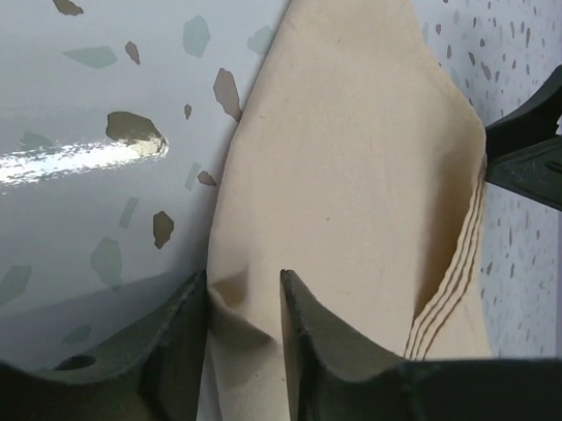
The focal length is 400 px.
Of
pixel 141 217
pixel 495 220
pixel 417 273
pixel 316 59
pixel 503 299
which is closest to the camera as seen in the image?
pixel 141 217

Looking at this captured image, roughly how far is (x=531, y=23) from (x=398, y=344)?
0.432m

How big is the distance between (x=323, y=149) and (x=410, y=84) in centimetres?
9.9

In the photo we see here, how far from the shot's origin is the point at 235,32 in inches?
6.12

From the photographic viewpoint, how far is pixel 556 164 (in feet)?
0.836

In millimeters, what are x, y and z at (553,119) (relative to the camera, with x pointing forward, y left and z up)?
(303, -202, 68)

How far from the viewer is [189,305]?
11.7cm

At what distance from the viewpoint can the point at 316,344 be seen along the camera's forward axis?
8.1cm

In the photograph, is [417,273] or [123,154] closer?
[123,154]

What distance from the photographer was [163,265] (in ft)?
0.455

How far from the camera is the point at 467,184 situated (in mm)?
296

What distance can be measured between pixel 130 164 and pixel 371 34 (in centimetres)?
15.5

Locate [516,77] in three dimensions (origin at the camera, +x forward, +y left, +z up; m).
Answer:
(0.448, -0.260, 0.147)

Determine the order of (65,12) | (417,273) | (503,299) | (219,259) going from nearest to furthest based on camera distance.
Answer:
(65,12) < (219,259) < (417,273) < (503,299)

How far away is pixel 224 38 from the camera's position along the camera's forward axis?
15.2 centimetres

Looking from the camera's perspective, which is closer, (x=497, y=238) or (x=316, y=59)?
(x=316, y=59)

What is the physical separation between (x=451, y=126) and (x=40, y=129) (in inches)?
10.33

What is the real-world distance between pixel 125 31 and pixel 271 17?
0.069m

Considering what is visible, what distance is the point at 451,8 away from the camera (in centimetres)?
30.6

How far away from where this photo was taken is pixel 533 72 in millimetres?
501

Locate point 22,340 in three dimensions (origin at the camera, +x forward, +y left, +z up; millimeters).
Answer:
(108, 71, -36)

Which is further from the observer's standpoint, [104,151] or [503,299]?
[503,299]

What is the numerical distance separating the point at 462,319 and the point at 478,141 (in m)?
0.135
